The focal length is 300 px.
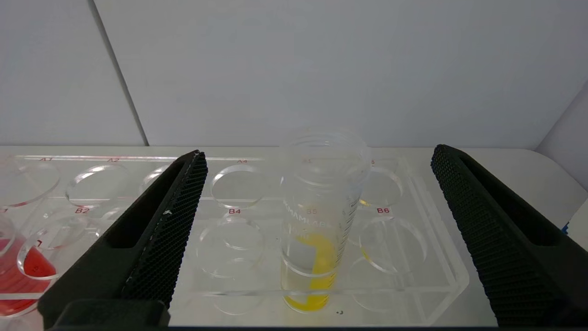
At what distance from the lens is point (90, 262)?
2.81 inches

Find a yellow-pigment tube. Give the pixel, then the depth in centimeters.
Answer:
(319,220), 10.5 centimeters

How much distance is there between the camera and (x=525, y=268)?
0.237ft

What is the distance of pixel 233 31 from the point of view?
22.1 centimetres

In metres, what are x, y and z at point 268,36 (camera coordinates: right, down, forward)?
(-0.021, -0.100, 0.225)

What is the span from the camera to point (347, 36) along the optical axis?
22.7 centimetres

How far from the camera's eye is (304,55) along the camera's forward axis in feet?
0.776

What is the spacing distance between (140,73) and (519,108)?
0.339 meters

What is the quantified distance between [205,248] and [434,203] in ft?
0.603

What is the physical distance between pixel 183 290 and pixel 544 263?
17.4 cm

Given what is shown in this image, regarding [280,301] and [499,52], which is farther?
[499,52]

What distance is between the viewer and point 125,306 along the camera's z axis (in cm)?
6.1

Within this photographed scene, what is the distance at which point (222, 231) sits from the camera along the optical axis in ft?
0.681

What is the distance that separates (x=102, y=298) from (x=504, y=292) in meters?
0.099

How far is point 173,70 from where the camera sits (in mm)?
239

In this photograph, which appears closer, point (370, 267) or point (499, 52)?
point (370, 267)

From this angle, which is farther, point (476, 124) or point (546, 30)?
point (476, 124)

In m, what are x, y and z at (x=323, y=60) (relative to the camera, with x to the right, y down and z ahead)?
(0.022, -0.087, 0.240)
